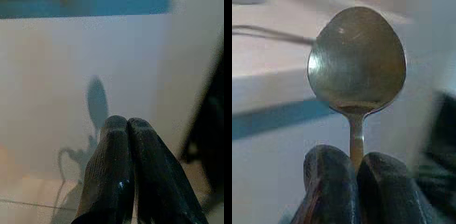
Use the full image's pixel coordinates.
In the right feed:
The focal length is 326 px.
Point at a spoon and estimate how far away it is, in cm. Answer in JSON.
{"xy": [356, 56], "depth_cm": 13.5}
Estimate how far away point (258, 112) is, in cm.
29.7
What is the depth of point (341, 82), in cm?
13.3
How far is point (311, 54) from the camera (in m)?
0.139
